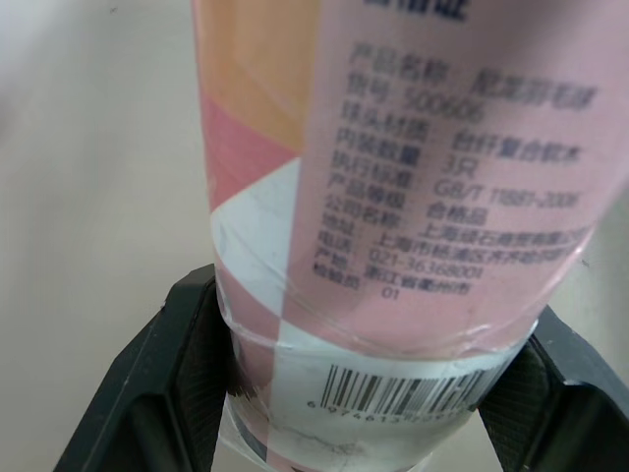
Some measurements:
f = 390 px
[request] Checking: how far is the spot at (x=239, y=388) from my camera right now (cm)? Format: JSON
[reply] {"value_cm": 7.1}
[request] how far away is the spot at (x=554, y=330) from the camera in this shot
Answer in cm. Format: JSON
[reply] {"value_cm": 6.6}
[request] What's the camera depth reading for the spot at (x=300, y=457) (cm)? Format: JSON
[reply] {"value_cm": 7.0}
[request] How far does the camera sit from the spot at (x=474, y=405) (cm)? Format: JSON
[reply] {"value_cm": 6.5}
[request] What depth does the camera see the spot at (x=236, y=399) at (cm)? Format: JSON
[reply] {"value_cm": 7.6}
[request] How far does the spot at (x=200, y=417) lie from the point of view of this shot (cm)? Format: JSON
[reply] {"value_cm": 6.6}
[request] Guess how far the spot at (x=174, y=339) is from the lens. Answer in cm. Format: JSON
[reply] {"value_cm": 6.3}
